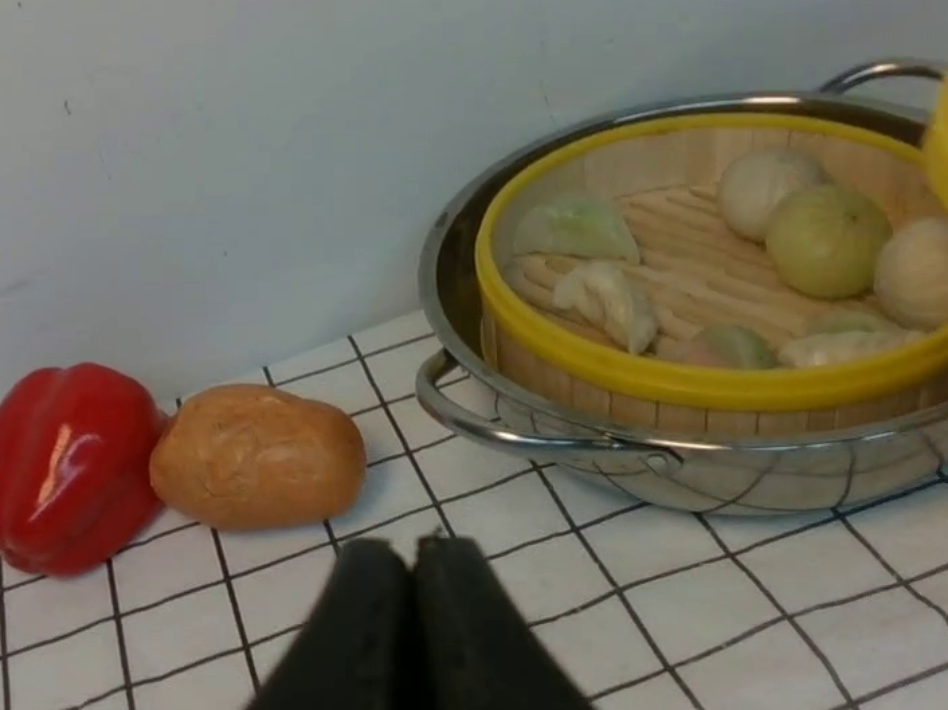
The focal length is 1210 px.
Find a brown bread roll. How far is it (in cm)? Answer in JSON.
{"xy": [258, 455], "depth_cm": 50.1}
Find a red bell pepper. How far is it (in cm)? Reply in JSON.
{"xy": [62, 467], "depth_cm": 51.0}
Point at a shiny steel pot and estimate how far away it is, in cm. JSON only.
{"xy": [727, 467], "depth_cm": 44.9}
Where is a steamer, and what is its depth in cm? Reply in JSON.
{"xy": [727, 271], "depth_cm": 56.4}
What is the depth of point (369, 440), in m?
0.570
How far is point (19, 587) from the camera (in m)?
0.533
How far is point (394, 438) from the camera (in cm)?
56.7
